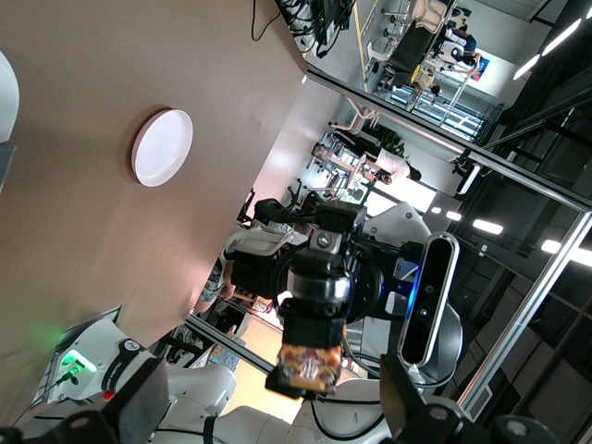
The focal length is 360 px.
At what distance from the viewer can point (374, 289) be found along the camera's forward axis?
297 millimetres

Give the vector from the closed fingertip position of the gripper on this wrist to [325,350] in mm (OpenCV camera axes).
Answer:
(29, 28, 95)

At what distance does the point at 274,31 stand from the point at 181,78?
15.62 inches

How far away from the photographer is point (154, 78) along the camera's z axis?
671 mm

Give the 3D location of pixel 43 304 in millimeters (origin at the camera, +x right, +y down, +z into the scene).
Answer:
(-500, 154, 693)

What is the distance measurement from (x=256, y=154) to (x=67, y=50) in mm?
878

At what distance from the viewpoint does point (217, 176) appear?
1.14 meters

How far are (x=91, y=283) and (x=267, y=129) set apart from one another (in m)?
0.80

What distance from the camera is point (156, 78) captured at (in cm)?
67.3

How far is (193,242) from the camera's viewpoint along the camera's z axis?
4.011 ft

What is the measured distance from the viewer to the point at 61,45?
481 millimetres

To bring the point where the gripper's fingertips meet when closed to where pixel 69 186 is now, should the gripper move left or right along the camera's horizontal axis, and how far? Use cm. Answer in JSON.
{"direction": "left", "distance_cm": 38.2}

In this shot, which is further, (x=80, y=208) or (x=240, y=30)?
(x=240, y=30)

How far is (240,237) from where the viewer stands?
217.3 cm

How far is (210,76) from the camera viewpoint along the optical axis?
0.83 metres

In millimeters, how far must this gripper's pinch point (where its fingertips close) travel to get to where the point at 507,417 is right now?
95

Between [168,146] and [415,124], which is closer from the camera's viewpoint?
[168,146]

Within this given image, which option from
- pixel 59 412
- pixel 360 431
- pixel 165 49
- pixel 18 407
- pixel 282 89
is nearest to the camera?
pixel 360 431

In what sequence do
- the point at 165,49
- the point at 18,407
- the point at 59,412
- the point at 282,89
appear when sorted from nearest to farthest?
1. the point at 165,49
2. the point at 18,407
3. the point at 59,412
4. the point at 282,89

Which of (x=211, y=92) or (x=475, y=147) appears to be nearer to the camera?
(x=211, y=92)

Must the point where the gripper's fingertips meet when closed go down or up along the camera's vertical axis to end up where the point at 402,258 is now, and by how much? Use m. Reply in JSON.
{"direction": "up", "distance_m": 0.035}

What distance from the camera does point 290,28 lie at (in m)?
1.09

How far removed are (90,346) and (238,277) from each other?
1.22 metres

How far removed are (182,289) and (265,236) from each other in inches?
36.96

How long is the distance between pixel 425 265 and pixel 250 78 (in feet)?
2.92

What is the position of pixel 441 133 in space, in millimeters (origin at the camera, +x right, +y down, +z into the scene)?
(516, -334, 1290)

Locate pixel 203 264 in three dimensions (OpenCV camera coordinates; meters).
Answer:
(-0.375, 0.150, 1.413)
